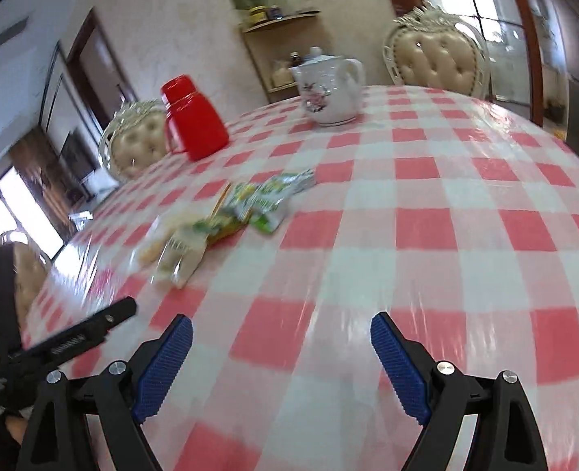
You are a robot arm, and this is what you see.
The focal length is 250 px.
The actual distance between the surface at [274, 346] and the surface at [239, 284] is close to 76 mm.
The actual distance between the surface at [111, 189] and the surface at [93, 350] is close to 3434 mm.
The actual distance between the surface at [251, 419] and the surface at [367, 142] is close to 390 mm.
The camera is separated from the surface at [93, 350] by 211 mm.
The distance from the camera to the surface at [251, 419] is 127 mm.
Between the surface at [111, 189] and the surface at [377, 371], the object deeper in the scene is the surface at [111, 189].
Between the surface at [367, 142] and the surface at [239, 284], the one that comes first in depth is the surface at [239, 284].
The depth of the surface at [274, 346] is 165 mm.
